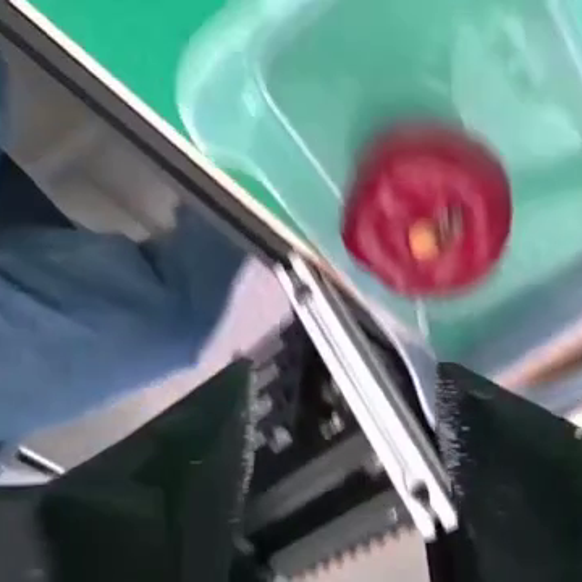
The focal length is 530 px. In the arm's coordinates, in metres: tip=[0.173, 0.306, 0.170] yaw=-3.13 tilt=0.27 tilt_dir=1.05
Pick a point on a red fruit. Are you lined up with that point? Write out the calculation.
Red fruit: pixel (425, 210)
Going straight down, the gripper lands at: (367, 203)
Gap right in the picture ~ 0.019 m
Gap up in the picture ~ 0.001 m
Picture right, in the arm's axes = (cos(yaw), sin(yaw)) = (cos(-3.13), sin(-3.13)) = (-1.000, -0.012)
Picture up, in the arm's axes = (-sin(yaw), cos(yaw)) = (0.012, -1.000)
Move = gap right * picture right + gap up * picture up = 0.019 * (-1.000, -0.012) + 0.001 * (0.012, -1.000) = (-0.019, -0.001) m
Goal = tip + move = (0.173, 0.306) + (-0.019, -0.001) = (0.154, 0.305) m
Length of the move = sqrt((-0.019)**2 + (-0.001)**2) = 0.019 m
Lined up (within 0.02 m)? 0.019 < 0.02, so yes
